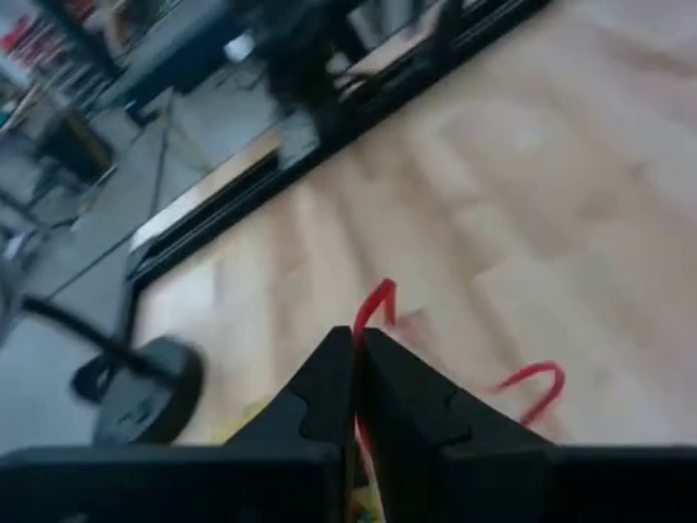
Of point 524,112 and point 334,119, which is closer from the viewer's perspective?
point 524,112

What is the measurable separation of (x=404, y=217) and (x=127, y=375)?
339mm

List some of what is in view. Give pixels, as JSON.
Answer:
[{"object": "red rubber band", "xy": [376, 302]}]

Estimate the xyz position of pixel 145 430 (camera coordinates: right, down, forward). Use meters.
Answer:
(-0.191, 0.159, 0.426)

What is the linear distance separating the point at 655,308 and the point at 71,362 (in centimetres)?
283.1

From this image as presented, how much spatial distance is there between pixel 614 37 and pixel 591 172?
0.164 metres

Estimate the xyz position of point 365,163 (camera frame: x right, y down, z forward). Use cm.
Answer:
(1.8, -11.1, 53.8)

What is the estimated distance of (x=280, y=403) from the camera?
0.069m

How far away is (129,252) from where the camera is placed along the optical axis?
0.724 metres

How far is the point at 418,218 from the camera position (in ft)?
1.443

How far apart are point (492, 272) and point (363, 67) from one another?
0.368 metres

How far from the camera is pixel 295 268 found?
49.5 centimetres

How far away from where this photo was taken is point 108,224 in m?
3.412

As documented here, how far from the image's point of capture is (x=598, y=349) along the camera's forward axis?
290 mm

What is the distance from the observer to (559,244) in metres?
0.346

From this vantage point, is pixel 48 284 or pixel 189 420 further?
pixel 48 284

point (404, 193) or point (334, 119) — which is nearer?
point (404, 193)

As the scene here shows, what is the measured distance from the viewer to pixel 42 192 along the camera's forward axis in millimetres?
3768
